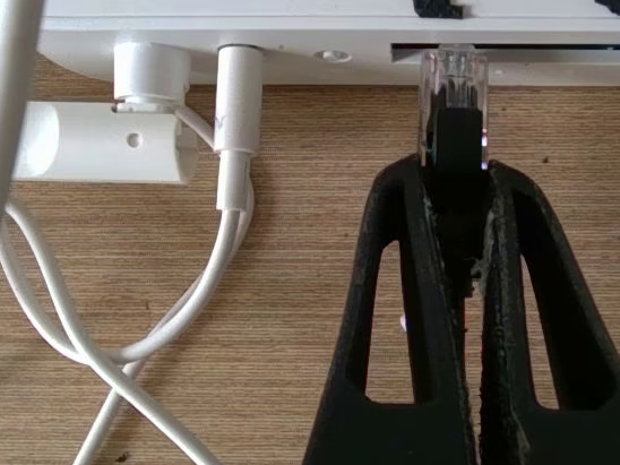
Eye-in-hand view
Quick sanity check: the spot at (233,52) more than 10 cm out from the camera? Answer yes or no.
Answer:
Yes.
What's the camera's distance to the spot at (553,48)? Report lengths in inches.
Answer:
5.2 in.
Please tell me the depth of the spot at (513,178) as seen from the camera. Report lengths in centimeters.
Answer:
11.3 cm.
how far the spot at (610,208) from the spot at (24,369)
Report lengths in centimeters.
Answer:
12.5 cm.
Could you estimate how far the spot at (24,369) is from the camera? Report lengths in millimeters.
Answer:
159 mm.
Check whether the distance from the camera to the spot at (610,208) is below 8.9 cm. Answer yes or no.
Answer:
No.
